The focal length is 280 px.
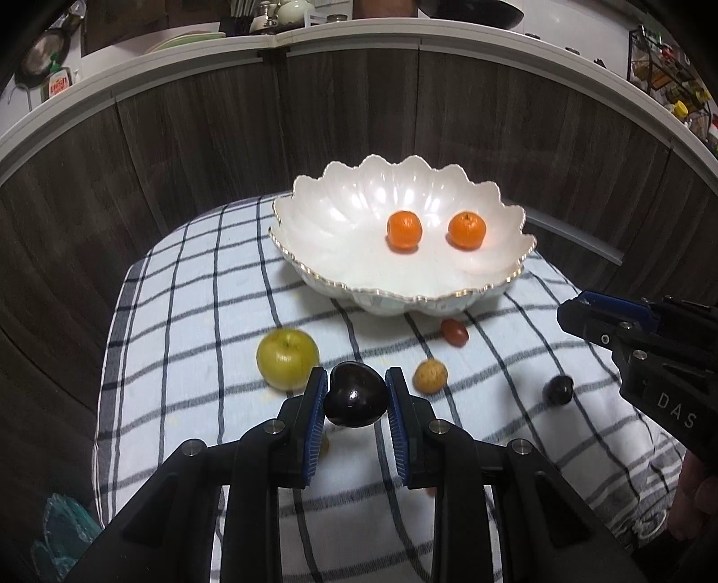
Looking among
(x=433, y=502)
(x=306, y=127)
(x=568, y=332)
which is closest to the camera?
(x=568, y=332)

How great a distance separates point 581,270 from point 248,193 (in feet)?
2.934

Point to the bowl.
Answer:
[310,269]

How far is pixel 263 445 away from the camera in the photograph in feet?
0.214

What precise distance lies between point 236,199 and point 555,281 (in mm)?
701

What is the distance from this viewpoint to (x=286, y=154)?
2.351ft

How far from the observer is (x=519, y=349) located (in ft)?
0.736

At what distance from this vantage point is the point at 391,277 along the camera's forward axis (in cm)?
28.4

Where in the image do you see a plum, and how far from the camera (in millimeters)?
(356, 400), 104 millimeters

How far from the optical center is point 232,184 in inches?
23.39

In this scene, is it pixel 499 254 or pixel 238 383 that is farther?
pixel 499 254

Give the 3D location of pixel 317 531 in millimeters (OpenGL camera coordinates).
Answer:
(-24, -149, -134)

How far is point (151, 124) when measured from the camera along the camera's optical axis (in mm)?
326

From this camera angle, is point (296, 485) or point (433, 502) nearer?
point (296, 485)

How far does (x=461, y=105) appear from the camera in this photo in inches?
16.70

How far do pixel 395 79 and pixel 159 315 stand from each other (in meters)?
0.613

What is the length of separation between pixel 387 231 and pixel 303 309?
128 mm

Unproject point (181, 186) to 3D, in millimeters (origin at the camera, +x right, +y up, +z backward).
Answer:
(-369, 252, -461)

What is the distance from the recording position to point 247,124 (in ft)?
1.783
